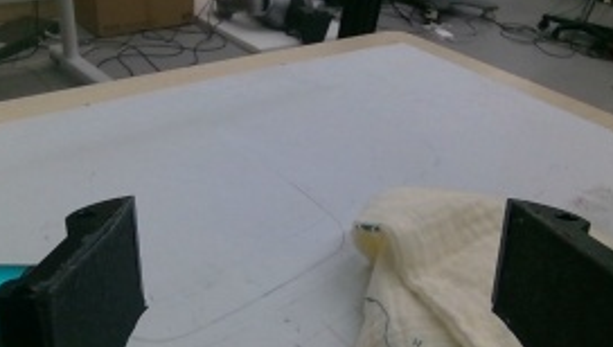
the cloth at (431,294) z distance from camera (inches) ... 8.6
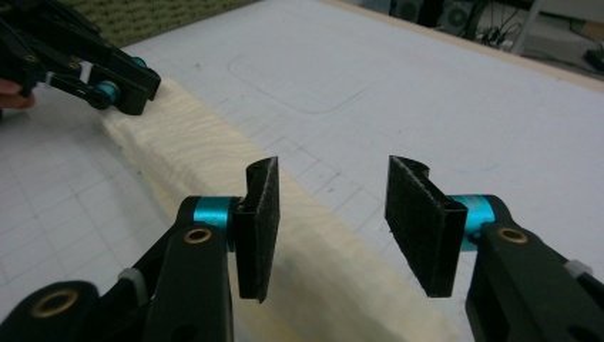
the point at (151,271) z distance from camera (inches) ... 2.6
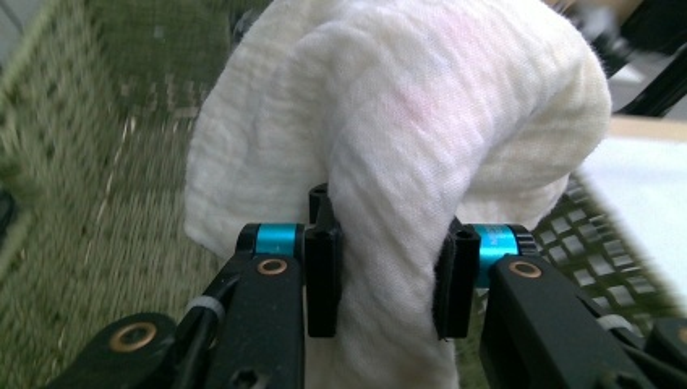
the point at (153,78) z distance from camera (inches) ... 10.7
